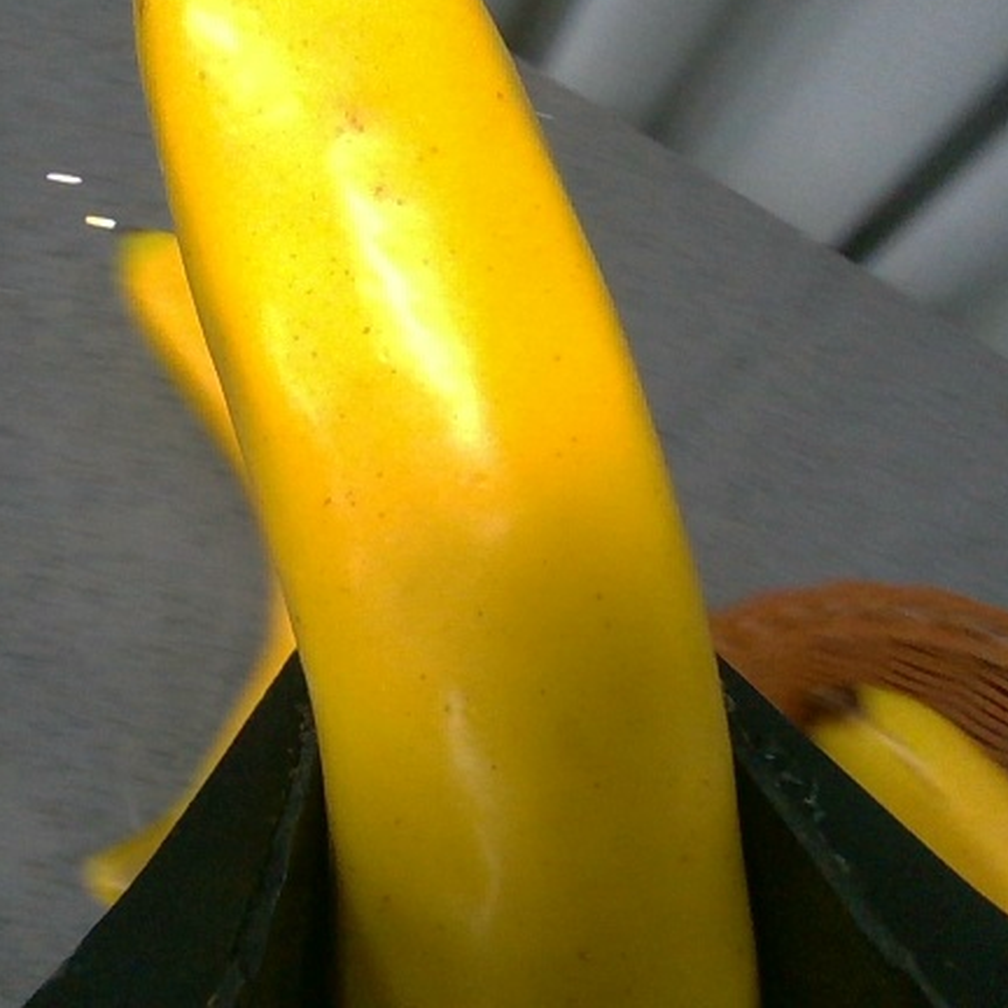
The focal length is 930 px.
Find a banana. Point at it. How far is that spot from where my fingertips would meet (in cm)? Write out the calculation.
Where the fingertips would meet: at (466, 668), depth ≈ 10.0 cm
Banana: at (451, 453), depth ≈ 6.9 cm
Ahead = object depth − fingertip depth = 6.9 − 10.0 = -3.1 cm
Right of the fingertips ≈ -0.4 cm
Down from the fingertips ≈ -2.3 cm
Distance = √(ahead² + right² + down²) = √((-3.1)² + (-0.4)² + (-2.3)²) = 3.9 cm
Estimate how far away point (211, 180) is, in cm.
8.0
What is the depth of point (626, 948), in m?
0.07
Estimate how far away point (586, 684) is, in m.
0.07
